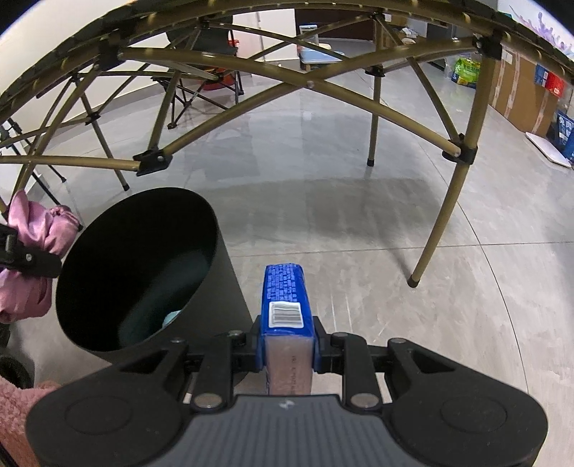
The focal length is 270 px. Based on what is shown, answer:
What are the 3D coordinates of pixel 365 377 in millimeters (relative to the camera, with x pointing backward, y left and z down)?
(-68, -22, 33)

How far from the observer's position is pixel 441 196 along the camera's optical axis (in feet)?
2.189

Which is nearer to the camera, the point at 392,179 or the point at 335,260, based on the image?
the point at 335,260

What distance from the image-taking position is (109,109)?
1584mm

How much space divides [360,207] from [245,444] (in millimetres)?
662

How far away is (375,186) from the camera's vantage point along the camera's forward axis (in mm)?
698

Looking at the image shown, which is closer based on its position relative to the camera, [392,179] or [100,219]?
[100,219]

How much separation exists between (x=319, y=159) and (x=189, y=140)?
585 mm

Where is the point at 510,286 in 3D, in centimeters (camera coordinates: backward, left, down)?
(-48.0, -54.3, 6.3)

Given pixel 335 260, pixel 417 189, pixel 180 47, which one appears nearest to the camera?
pixel 335 260

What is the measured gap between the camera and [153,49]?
0.557ft

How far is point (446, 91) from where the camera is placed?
134.6 centimetres

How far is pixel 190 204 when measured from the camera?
0.309 metres

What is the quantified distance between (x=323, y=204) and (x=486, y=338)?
1.648ft

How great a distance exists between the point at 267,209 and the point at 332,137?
42.7 centimetres

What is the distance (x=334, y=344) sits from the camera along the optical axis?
10.1 centimetres

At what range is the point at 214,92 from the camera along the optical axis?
1322 millimetres

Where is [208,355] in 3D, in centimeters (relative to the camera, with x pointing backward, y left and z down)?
(-7.9, 2.6, 3.1)

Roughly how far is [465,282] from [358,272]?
25.6 centimetres

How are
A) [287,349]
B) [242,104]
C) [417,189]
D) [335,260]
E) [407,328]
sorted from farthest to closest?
1. [417,189]
2. [335,260]
3. [407,328]
4. [242,104]
5. [287,349]

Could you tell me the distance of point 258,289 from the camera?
0.533 meters

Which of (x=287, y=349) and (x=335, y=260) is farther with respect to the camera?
(x=335, y=260)

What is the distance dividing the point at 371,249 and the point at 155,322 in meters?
0.471
